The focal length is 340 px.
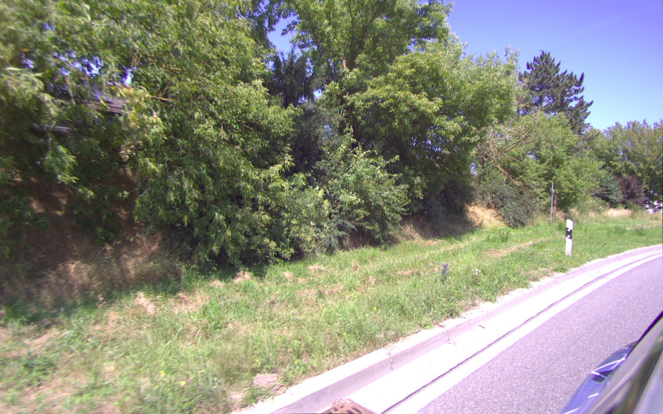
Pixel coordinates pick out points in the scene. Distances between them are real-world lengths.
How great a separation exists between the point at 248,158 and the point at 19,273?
4.01 m

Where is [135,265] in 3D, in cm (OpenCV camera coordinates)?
(-341, 106, 611)

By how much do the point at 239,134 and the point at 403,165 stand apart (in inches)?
316

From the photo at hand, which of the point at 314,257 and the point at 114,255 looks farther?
the point at 314,257

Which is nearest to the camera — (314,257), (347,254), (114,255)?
(114,255)

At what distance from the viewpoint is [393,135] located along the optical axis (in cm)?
1326

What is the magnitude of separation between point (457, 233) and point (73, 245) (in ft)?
43.1

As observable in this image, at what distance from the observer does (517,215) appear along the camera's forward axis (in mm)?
17681

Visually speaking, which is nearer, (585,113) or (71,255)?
(71,255)

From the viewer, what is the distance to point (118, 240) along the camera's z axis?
6984mm

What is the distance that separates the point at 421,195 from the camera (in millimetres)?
12350

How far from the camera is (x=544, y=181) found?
22518 mm

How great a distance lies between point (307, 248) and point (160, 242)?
117 inches

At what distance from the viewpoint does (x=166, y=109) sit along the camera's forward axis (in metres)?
5.84

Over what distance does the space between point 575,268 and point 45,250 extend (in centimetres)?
1018

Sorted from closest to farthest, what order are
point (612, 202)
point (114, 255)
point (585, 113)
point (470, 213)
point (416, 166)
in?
point (114, 255)
point (416, 166)
point (470, 213)
point (585, 113)
point (612, 202)

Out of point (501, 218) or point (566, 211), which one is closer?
point (501, 218)

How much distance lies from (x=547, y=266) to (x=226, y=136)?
7.31m

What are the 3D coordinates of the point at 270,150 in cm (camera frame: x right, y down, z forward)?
(-138, -124, 835)

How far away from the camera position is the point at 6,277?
4948mm

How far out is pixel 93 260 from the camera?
20.0 ft

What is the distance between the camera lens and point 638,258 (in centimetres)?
947

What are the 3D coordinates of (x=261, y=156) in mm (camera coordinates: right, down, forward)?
(-1505, -1024, 7836)
